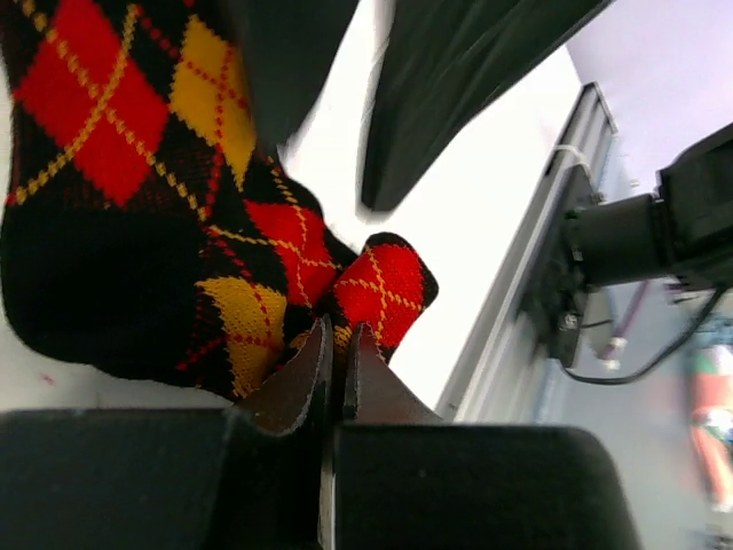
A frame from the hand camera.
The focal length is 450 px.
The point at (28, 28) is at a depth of 11 cm.
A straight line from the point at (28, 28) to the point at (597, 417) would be 40 cm long.
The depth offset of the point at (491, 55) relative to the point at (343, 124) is -11 cm.
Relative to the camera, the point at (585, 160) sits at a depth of 45 cm.
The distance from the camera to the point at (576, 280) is 33 cm.
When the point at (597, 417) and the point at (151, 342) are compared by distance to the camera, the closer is the point at (151, 342).
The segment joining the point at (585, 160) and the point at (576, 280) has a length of 18 cm.
